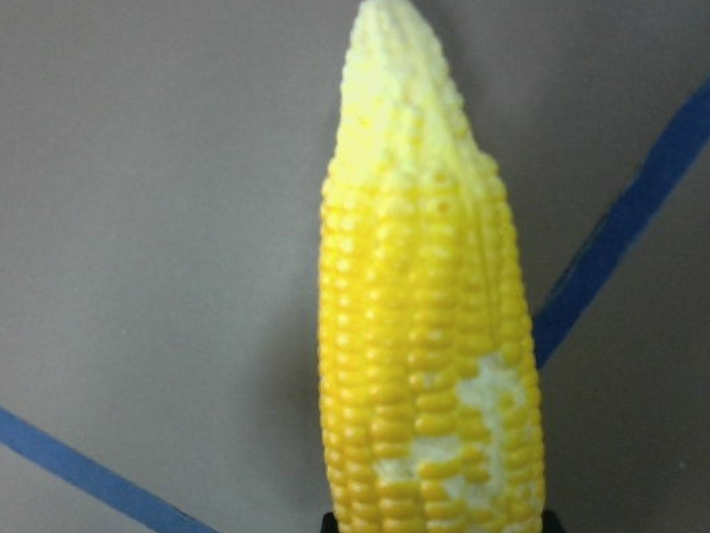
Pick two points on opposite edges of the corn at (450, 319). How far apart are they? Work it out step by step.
True size ≈ 4.0 cm
Edge pixels: (318, 327), (529, 315)
Size in the image = sqrt((529 - 318)^2 + (327 - 315)^2) = 211 px
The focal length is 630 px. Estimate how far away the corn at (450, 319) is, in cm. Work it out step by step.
Distance from the camera = focal length * true size / size in the image = 630 * 4.0 / 211 = 11.9 cm
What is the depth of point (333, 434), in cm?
11.9
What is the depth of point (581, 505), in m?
0.170
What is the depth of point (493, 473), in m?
0.115
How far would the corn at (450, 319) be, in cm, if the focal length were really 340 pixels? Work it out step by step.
Distance from the camera = focal length * true size / size in the image = 340 * 4.0 / 211 = 6.4 cm
